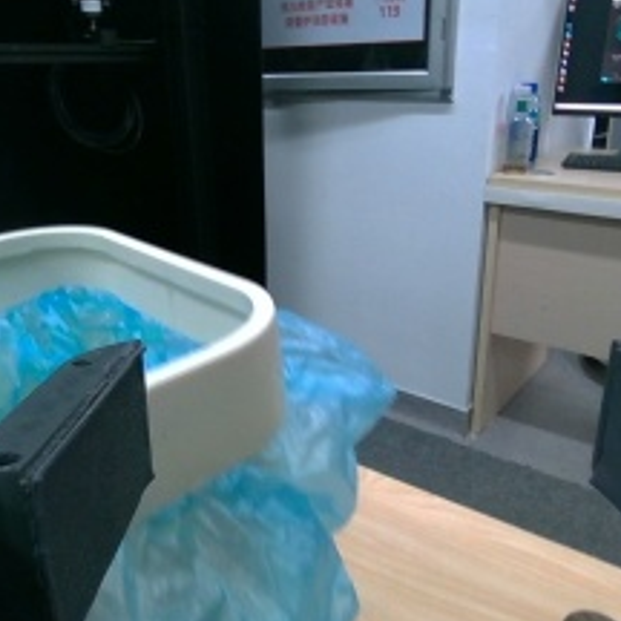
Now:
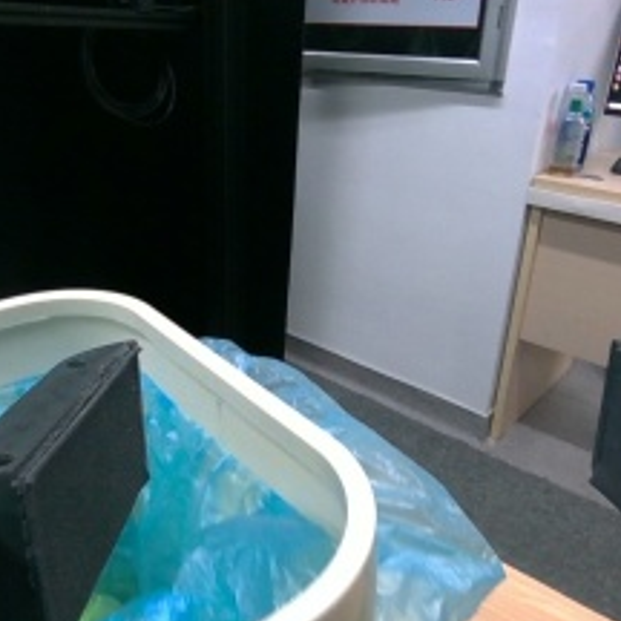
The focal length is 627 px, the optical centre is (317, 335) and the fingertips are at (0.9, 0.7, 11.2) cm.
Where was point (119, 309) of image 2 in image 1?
[93, 237]
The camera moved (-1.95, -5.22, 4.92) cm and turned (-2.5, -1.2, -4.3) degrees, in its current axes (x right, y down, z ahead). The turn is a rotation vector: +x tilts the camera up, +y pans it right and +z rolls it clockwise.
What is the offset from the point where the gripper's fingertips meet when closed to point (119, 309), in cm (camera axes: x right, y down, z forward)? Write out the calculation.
In image 1: (93, 237)
Lens distortion: small
Corrected for the turn = (93, 237) rotated by (2.5, 1.2, 4.3) degrees = (115, 193)
Parallax in y = 193 - 309 = -116 px
Pixels from centre = 193 - 335 = -142 px
Depth = (focal length · move down - pixels from centre · move ahead) / parallax = (627 · (-5.22) - (-142) · 4.92) / (-116) = (-3272.94 - (-698.64)) / (-116) = -2574.3 / (-116) = 22.2 cm
Right of the camera = (x - centre x) · depth / focal length = (119 - 317) · 22.2 / 627 = -7.0 cm
Down from the camera = (y - centre y) · depth / focal length = (309 - 335) · 22.2 / 627 = -0.9 cm
From the fingertips = (right, down, depth) - fingertips = (-7.0, -0.9, 22.2) - (0.9, 0.7, 11.2) = (-7.9, -1.6, 11.0) cm
Would the fingertips close on that exact spot? no
